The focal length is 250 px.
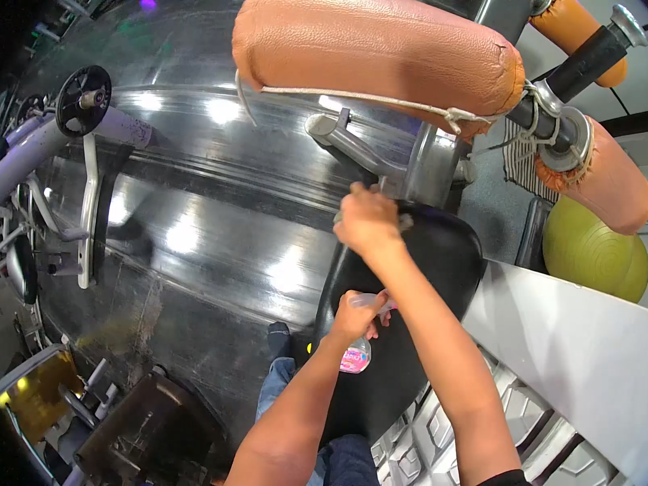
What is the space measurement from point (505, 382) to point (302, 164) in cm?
93.8

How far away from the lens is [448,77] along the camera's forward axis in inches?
5.43

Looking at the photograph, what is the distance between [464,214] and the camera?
3.033ft

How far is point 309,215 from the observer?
0.95 meters

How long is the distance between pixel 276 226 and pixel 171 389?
1.07 metres

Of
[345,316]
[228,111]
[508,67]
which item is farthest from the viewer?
[228,111]

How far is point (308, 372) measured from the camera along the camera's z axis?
0.29 m

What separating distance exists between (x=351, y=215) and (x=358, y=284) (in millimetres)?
151

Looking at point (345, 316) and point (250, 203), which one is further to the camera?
point (250, 203)

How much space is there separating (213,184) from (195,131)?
0.30 meters

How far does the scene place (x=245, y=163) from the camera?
0.93 metres

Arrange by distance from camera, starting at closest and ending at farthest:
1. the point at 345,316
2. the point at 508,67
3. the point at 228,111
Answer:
the point at 508,67 → the point at 345,316 → the point at 228,111

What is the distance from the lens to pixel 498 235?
0.92m

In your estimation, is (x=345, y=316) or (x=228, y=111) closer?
(x=345, y=316)

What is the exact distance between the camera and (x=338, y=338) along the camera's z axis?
1.201ft

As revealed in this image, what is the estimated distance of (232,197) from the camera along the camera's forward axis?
3.045 ft

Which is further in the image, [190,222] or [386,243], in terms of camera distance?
[190,222]

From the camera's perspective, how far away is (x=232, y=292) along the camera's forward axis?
96.9 cm

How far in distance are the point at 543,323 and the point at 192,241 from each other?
112.5cm

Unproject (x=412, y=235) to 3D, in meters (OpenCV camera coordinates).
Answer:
(0.163, -0.015, 0.443)

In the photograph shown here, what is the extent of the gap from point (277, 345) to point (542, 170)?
1.02m

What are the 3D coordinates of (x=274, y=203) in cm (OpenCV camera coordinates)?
(-19.0, -15.1, 92.8)

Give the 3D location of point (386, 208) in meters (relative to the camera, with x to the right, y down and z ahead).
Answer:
(0.085, -0.048, 0.330)
